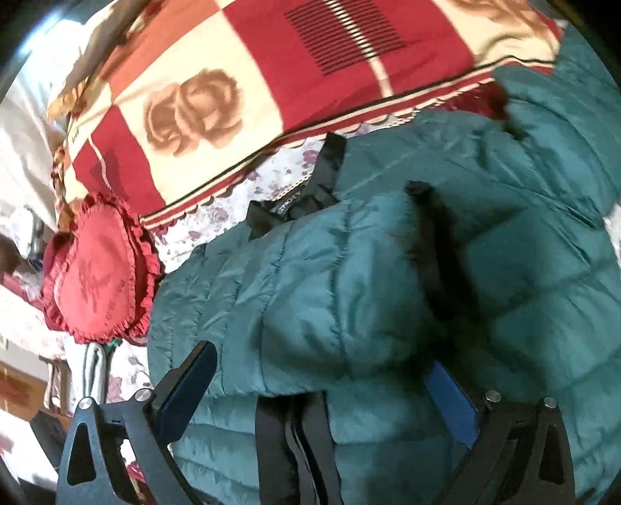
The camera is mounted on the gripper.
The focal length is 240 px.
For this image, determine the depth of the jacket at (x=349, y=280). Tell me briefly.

11.7 centimeters.

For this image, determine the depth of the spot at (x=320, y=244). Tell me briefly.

14.5 centimeters.

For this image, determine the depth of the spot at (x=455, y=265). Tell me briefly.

11.8 centimeters.

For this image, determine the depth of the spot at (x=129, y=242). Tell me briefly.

42.0 centimeters.

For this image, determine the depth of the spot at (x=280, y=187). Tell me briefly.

34.0 centimeters.

